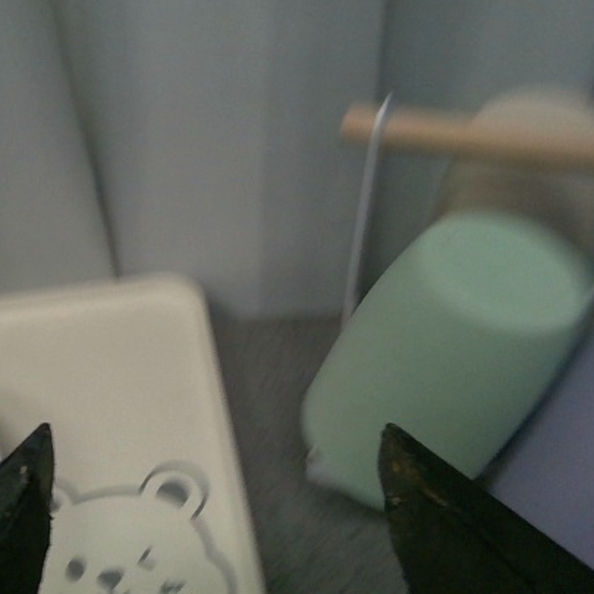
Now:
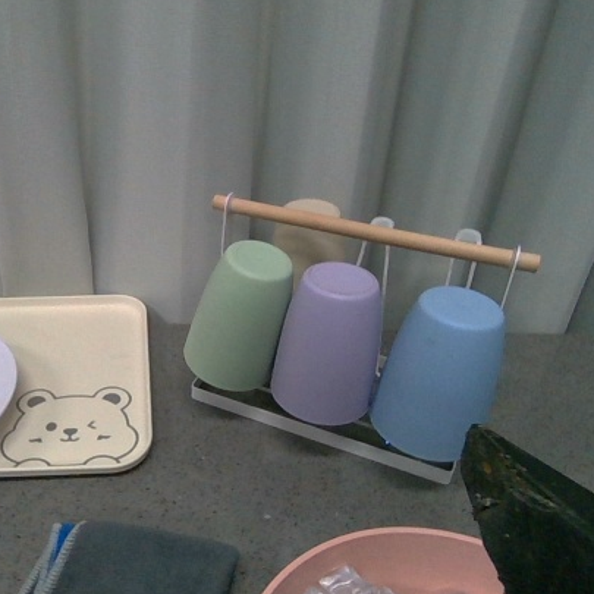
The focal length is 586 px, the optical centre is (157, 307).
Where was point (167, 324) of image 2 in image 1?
[240, 322]
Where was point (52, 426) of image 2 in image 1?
[76, 568]
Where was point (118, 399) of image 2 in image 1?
[183, 495]
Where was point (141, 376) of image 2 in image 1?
[216, 436]
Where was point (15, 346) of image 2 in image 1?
[2, 391]
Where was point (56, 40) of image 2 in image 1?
out of view
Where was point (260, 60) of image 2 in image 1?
out of view
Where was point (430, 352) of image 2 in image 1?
out of view
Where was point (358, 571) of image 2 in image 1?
out of view
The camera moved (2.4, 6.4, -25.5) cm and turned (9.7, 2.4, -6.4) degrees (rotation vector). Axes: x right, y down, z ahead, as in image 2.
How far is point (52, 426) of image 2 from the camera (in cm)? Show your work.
Same point in image 1: (76, 568)
Lens distortion: small
Corrected for the turn = (76, 568) rotated by (-9.7, -2.4, 6.4) degrees = (4, 687)
Shift in y = 687 − 426 = 261 px
Pixels from centre = 687 − 307 = 380 px
Depth = (focal length × move down − pixels from centre × move ahead) ÷ shift = (586 × 6.4 − 380 × (-25.5)) ÷ 261 = (3750.4 − (-9690)) ÷ 261 = 13440.4 ÷ 261 = 51.5 cm
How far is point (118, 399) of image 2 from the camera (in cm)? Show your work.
Same point in image 1: (183, 495)
Lens distortion: small
Corrected for the turn = (183, 495) rotated by (-9.7, -2.4, 6.4) degrees = (131, 612)
Shift in y = 612 − 399 = 213 px
Pixels from centre = 612 − 307 = 305 px
Depth = (focal length × move down − pixels from centre × move ahead) ÷ shift = (586 × 6.4 − 305 × (-25.5)) ÷ 213 = (3750.4 − (-7777.5)) ÷ 213 = 11527.9 ÷ 213 = 54.1 cm
